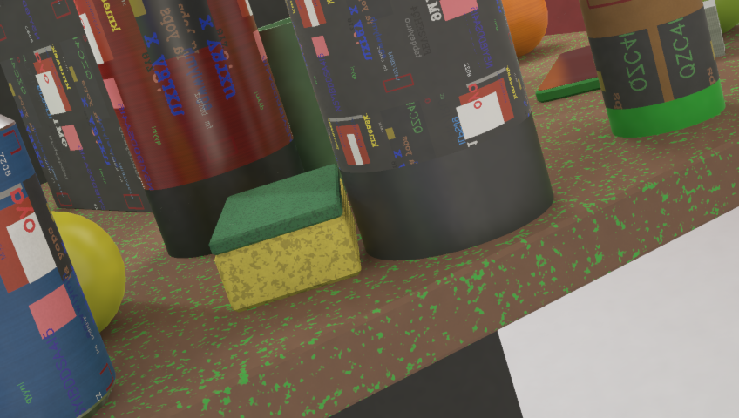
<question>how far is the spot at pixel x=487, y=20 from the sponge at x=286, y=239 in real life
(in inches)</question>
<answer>Straight line: 4.8 inches.</answer>
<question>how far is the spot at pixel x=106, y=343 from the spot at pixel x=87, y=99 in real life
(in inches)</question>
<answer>Straight line: 12.5 inches.</answer>
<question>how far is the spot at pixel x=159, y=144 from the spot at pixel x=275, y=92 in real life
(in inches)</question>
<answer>Straight line: 2.8 inches.</answer>
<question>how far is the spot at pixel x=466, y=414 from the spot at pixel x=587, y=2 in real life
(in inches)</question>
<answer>Straight line: 35.1 inches.</answer>
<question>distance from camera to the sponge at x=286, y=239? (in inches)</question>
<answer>It's about 16.4 inches away.</answer>
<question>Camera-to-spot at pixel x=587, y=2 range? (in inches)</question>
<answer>It's roughly 19.4 inches from the lens.</answer>
